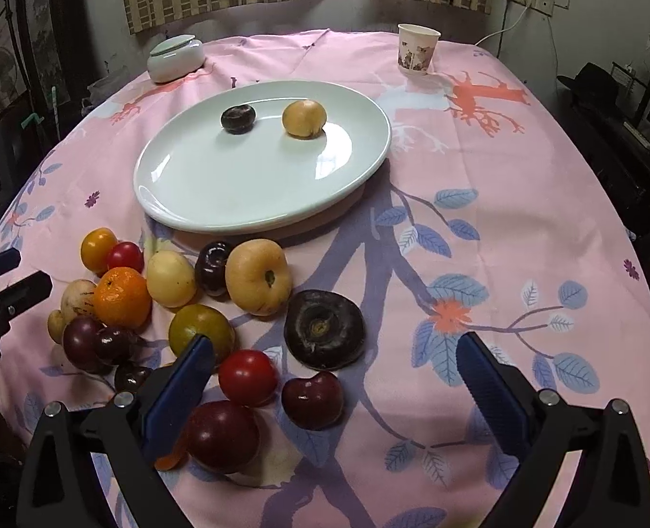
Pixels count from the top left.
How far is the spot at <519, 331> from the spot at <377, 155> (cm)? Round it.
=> approx. 17 centimeters
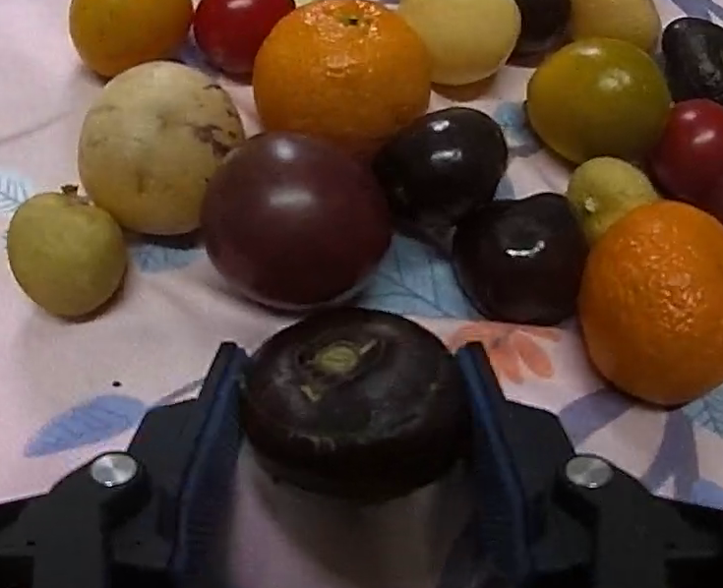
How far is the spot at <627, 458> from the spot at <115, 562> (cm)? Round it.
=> approx. 10 centimeters
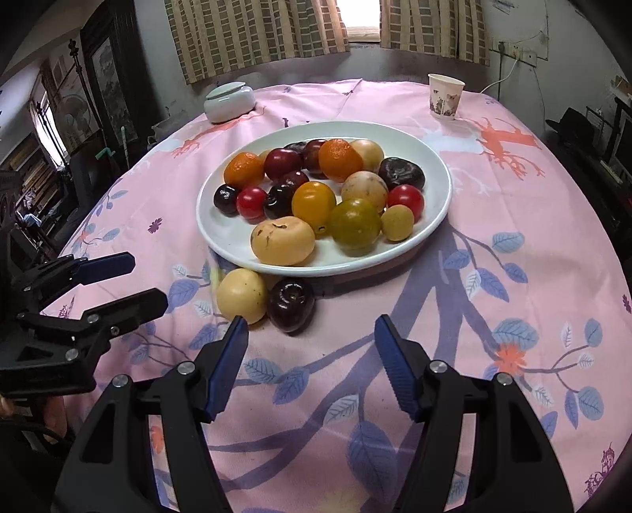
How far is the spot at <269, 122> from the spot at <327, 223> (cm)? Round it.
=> approx. 36 centimeters
